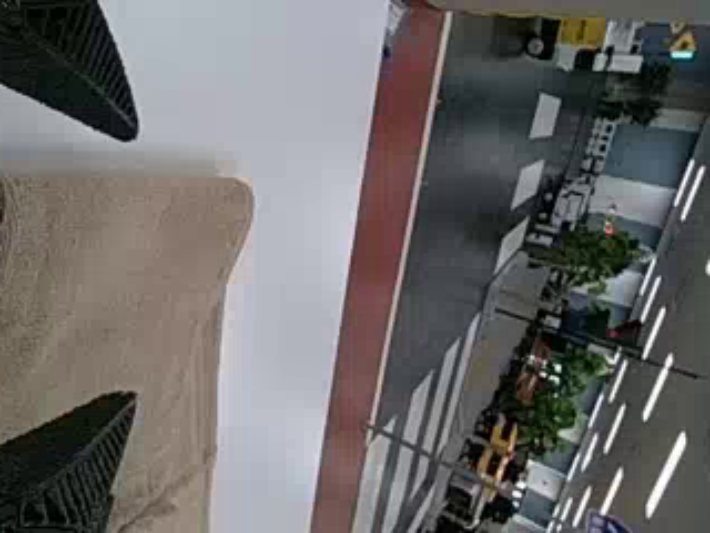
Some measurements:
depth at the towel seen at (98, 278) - 0.3 m.
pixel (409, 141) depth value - 2.9 m.
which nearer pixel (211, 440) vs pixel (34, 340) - Pixel (34, 340).
